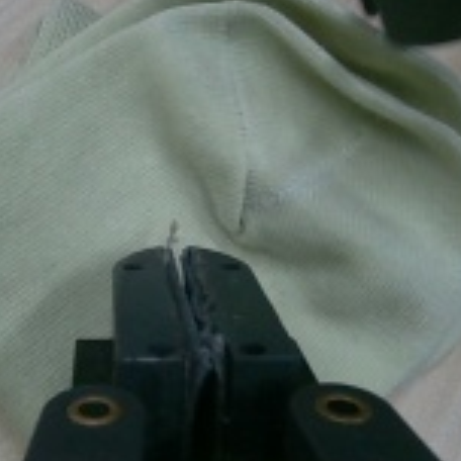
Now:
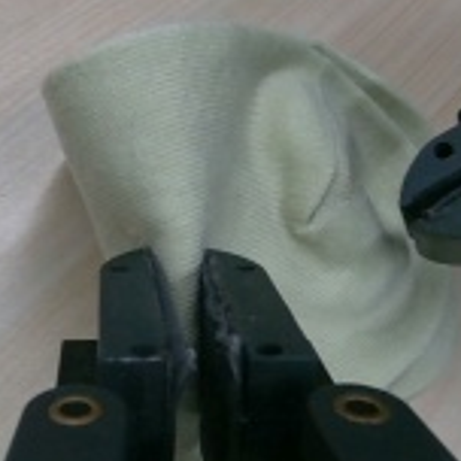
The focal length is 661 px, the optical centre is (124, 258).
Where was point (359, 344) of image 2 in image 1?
hidden
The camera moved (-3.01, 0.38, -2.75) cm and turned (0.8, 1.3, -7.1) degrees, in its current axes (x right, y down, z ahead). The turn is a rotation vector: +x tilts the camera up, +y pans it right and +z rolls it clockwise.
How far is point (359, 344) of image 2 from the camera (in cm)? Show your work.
In image 1: hidden, so can't triangulate
Depth ≈ 12.1 cm
